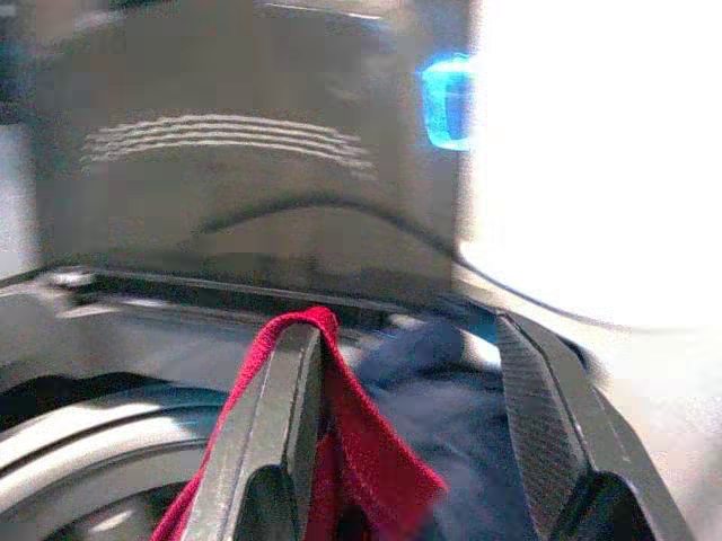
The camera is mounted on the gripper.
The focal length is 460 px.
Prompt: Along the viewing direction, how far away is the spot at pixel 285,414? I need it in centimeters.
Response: The camera is 7.4 centimeters from the spot at pixel 285,414.

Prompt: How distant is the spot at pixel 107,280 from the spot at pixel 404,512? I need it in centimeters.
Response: They're about 42.1 centimeters apart.

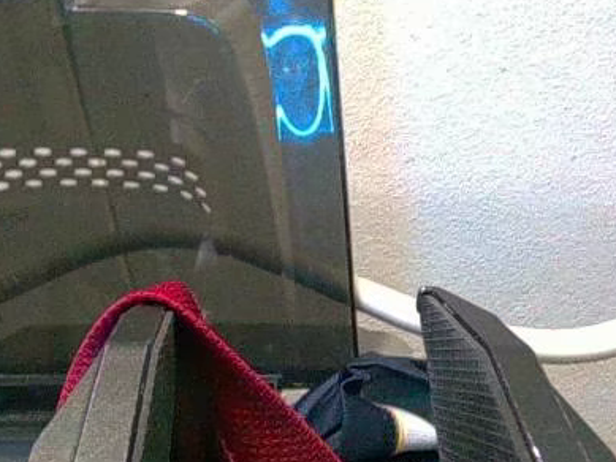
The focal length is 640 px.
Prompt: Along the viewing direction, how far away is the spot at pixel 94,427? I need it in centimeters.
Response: The camera is 7.4 centimeters from the spot at pixel 94,427.

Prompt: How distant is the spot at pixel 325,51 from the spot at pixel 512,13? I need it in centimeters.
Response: They're about 22.0 centimeters apart.

